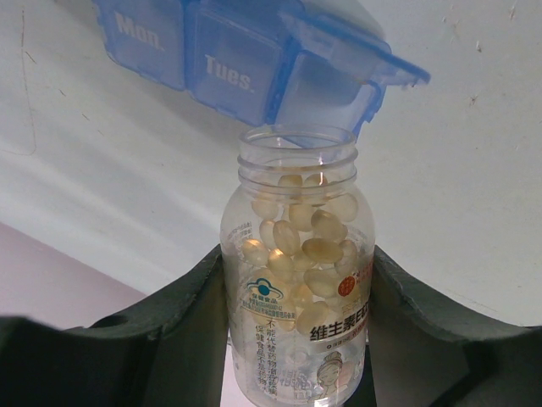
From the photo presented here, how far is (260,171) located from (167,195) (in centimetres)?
15.9

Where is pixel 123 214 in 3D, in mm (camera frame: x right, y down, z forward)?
(-117, 9, 303)

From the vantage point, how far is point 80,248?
17.43 inches

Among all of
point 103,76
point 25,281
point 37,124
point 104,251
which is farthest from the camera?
point 25,281

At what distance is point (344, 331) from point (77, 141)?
0.197 meters

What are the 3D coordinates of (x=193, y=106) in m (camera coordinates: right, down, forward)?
(-0.033, -0.042, 0.162)

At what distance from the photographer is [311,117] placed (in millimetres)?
124

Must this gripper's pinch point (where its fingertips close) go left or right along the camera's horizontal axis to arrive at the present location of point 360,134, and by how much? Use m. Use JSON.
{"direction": "right", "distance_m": 0.021}

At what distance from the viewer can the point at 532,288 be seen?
0.181 meters

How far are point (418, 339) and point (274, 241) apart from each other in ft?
0.141

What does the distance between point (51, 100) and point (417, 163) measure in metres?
0.186

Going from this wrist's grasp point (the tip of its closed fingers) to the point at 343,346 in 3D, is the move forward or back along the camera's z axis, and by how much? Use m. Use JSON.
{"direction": "back", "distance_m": 0.040}

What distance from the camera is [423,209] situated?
0.162 meters

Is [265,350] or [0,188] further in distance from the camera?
[0,188]

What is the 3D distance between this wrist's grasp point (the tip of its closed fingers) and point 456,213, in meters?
0.071

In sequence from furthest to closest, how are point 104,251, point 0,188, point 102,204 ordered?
point 104,251 > point 0,188 > point 102,204

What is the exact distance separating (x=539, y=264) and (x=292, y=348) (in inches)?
5.35

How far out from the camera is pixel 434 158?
0.134 m

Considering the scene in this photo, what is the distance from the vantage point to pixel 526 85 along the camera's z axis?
9.9cm

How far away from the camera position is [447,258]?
0.613 ft

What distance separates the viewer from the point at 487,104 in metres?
0.108

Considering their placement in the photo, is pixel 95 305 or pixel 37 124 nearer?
pixel 37 124

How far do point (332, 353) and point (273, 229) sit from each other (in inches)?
1.70

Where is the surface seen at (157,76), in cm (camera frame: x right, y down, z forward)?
(-3.6, -4.0, 12.0)

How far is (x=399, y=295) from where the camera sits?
0.296ft

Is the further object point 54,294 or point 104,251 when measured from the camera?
point 54,294

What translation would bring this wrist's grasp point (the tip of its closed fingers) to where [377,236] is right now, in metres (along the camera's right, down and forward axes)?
(0.045, -0.001, 0.046)
